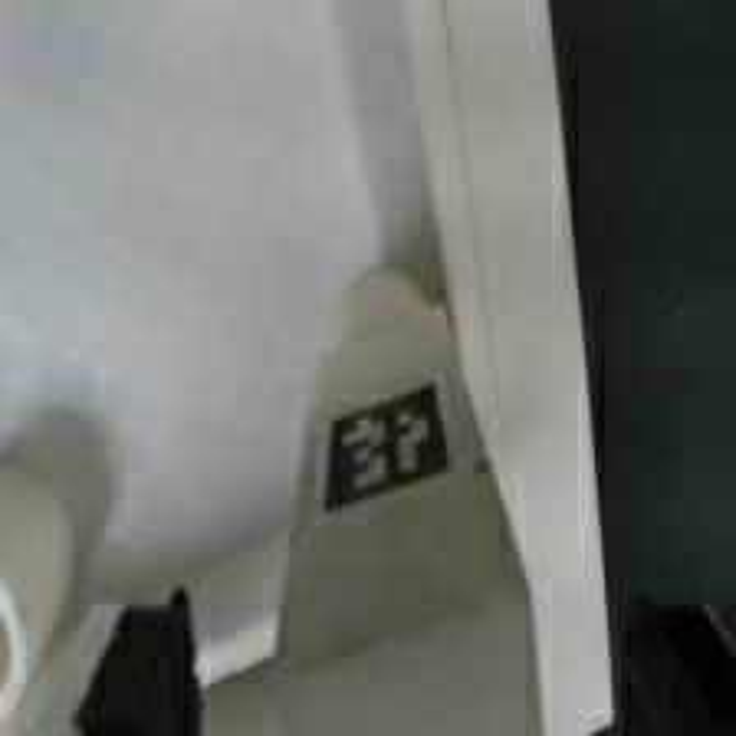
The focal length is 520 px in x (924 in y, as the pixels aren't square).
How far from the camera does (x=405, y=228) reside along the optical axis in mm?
142

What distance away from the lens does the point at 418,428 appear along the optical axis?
0.089 metres

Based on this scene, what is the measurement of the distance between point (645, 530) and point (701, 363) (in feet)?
0.110

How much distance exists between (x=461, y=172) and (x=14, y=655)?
0.132 metres

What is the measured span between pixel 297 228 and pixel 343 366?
0.120 feet

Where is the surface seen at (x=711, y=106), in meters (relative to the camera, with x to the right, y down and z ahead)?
(0.091, -0.039, 0.140)

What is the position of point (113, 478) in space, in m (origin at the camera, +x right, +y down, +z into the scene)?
(-0.076, 0.019, 0.153)

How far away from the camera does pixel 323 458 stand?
0.301 feet

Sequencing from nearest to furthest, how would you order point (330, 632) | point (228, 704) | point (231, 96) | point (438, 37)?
point (330, 632)
point (438, 37)
point (231, 96)
point (228, 704)

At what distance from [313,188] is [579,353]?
0.233ft

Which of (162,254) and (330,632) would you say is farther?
(162,254)

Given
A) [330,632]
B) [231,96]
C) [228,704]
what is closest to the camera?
[330,632]

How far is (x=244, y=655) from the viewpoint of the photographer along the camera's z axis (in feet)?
0.481

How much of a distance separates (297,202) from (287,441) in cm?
4.0

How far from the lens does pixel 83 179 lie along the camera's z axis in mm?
137

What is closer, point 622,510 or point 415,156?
point 415,156

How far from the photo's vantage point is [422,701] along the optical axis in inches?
2.43

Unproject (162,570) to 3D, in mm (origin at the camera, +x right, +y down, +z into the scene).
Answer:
(-64, 36, 159)

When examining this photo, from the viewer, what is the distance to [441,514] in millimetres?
72

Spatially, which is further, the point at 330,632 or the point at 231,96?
the point at 231,96

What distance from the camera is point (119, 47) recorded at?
0.429 feet

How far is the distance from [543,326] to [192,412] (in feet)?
0.319

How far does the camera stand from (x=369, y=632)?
62mm
